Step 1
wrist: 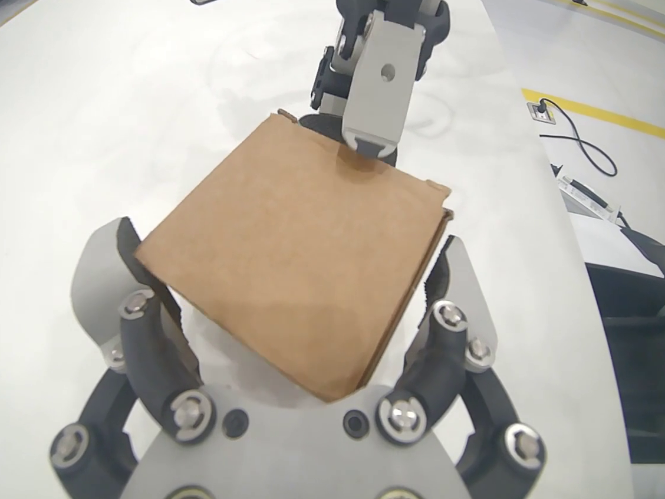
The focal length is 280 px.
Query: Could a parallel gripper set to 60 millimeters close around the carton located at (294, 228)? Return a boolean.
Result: false
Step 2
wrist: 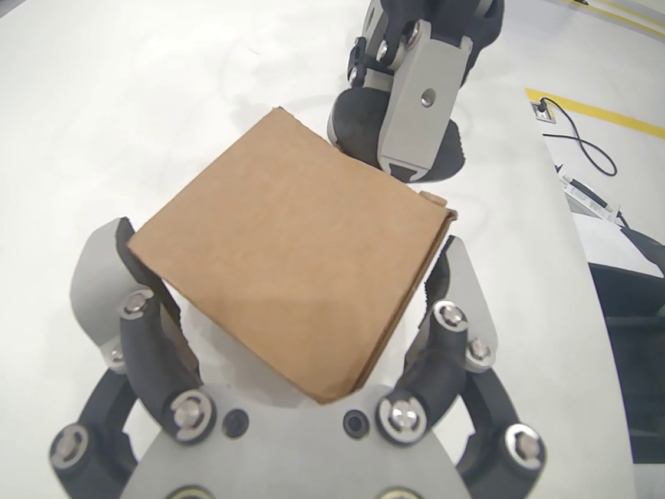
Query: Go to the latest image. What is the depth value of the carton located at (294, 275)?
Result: About 87 millimeters from the camera.
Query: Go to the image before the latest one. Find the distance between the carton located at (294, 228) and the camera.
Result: The camera is 96 millimeters from the carton located at (294, 228).
